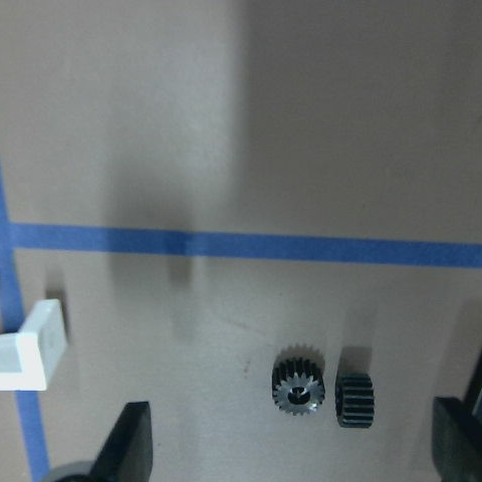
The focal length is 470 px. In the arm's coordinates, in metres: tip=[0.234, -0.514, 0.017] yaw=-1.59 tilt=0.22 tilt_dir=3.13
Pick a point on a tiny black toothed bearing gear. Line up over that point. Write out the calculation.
Tiny black toothed bearing gear: pixel (353, 387)
Where the gripper would land: (283, 357)
Offset right in the picture ≈ 0.028 m
Offset up in the picture ≈ -0.009 m
Picture right, in the arm's axes = (cos(yaw), sin(yaw)) = (cos(-1.59), sin(-1.59)) = (-0.019, -1.000)
Picture up, in the arm's axes = (-sin(yaw), cos(yaw)) = (1.000, -0.019)
Move = offset right × picture right + offset up × picture up = 0.028 × (-0.019, -1.000) + (-0.009) × (1.000, -0.019) = (-0.010, -0.028) m
Target = tip + move = (0.234, -0.514) + (-0.010, -0.028) = (0.224, -0.542) m
Distance to move = √((-0.010)² + (-0.028)²) = 0.030 m
Lined up to begin with (within 0.02 m)? 0.030 ≥ 0.02, so no
